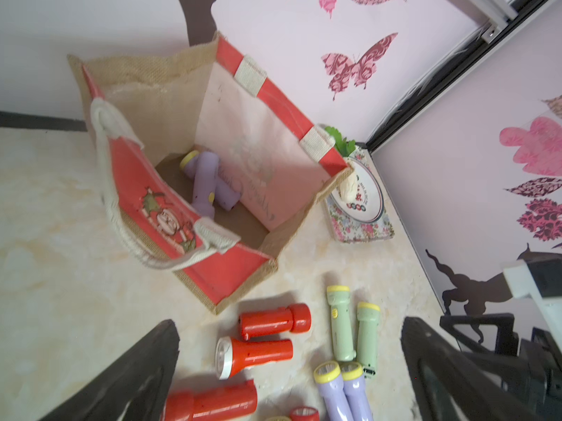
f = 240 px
Were the red flashlight near (260, 323) moved across to the gripper's other side, would it appear right of the gripper in the image?
=> yes
If a perception system reported the red flashlight near (260, 323)'s side relative to the gripper in the camera view with left and right swapped by a bug, which side would it report, left or right?
=> right
